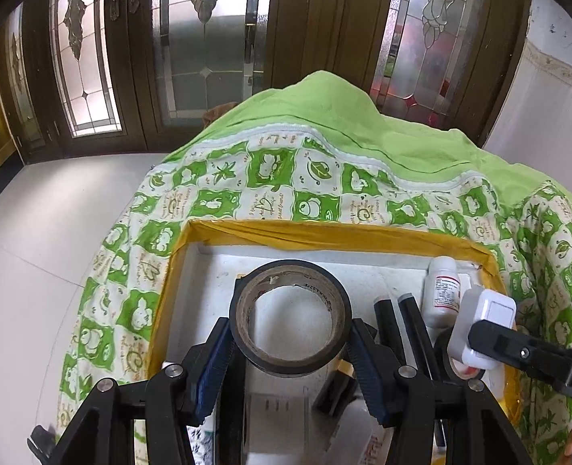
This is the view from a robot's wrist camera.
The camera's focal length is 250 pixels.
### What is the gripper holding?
The gripper is holding a round black ring that looks like a roll of tape.

### quick q: the green-and-white patterned cloth near (277, 173) farther from cam than the spot near (203, 447)? True or false?
True

### The point at (355, 365) — depth?
9.6 cm

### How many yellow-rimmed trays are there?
One tray

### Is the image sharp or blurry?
Sharp

